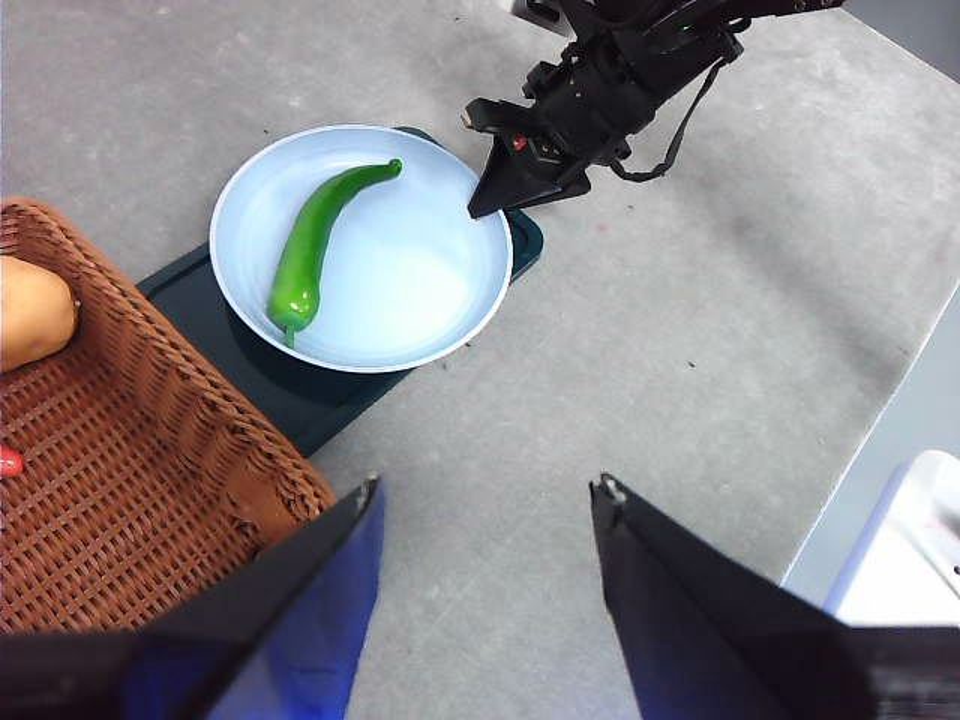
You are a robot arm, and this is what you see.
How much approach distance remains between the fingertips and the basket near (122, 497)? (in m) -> 0.210 metres
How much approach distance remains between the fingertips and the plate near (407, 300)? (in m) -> 0.350 metres
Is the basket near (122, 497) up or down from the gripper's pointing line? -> Down
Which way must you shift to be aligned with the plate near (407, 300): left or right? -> Left
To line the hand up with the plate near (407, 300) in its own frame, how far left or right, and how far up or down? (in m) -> 0.059 metres left; 0.057 metres down
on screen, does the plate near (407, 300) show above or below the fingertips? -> Above
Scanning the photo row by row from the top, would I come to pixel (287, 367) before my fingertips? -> Yes
